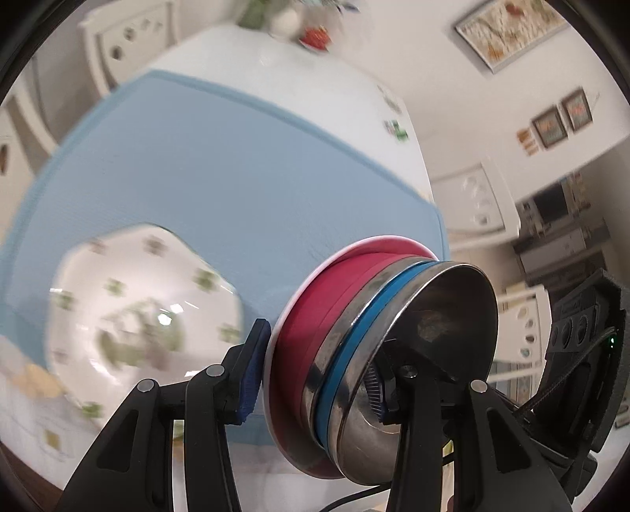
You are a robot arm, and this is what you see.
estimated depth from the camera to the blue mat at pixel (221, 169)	11.4 in
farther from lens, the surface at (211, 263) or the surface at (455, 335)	the surface at (211, 263)
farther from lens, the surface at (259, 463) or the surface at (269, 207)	the surface at (269, 207)
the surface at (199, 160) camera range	10.9 in
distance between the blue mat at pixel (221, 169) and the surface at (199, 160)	1.4 in
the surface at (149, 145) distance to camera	9.7 in
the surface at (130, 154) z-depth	9.0 in
